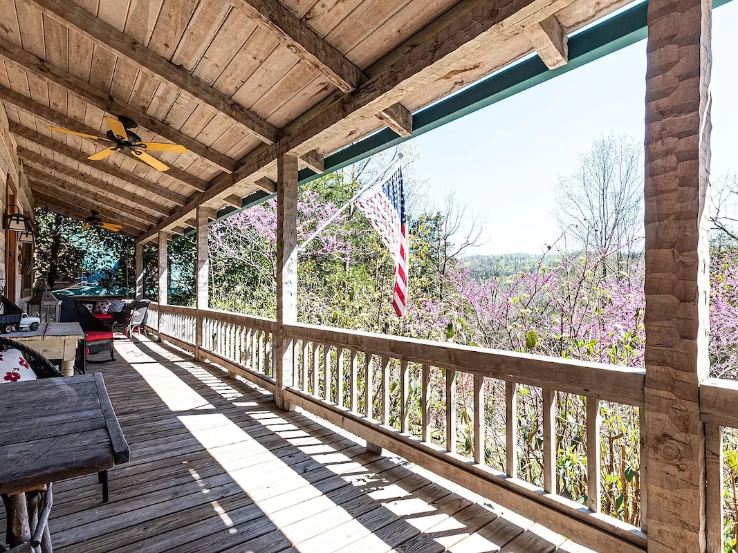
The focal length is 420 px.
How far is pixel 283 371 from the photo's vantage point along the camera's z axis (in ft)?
12.3

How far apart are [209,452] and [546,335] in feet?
8.48

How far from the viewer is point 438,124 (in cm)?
275

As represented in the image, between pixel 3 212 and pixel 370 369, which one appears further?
pixel 3 212

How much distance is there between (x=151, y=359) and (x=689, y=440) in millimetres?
6601

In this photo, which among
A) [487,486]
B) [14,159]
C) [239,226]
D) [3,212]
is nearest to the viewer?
[487,486]

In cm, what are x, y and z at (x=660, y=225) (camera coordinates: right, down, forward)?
(102, -18, 146)

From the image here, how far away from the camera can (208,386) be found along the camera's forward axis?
182 inches

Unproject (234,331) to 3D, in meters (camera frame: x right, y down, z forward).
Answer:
(-1.63, 0.67, 5.08)

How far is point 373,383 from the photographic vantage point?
4722 millimetres

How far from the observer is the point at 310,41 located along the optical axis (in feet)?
7.93

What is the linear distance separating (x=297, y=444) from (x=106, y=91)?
3.57m

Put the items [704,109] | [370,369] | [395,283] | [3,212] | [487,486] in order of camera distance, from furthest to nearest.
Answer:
[3,212] → [395,283] → [370,369] → [487,486] → [704,109]

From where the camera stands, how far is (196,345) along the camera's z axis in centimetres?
615

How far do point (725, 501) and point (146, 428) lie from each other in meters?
3.67

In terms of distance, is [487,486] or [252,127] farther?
[252,127]

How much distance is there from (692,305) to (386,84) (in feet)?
6.16

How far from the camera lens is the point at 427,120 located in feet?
9.19

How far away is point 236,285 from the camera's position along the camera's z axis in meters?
9.75

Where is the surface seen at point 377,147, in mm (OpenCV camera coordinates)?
(64, -1007, 3268)

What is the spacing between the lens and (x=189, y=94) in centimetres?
323

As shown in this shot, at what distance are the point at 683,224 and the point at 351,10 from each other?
1907mm

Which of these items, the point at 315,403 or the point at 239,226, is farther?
the point at 239,226
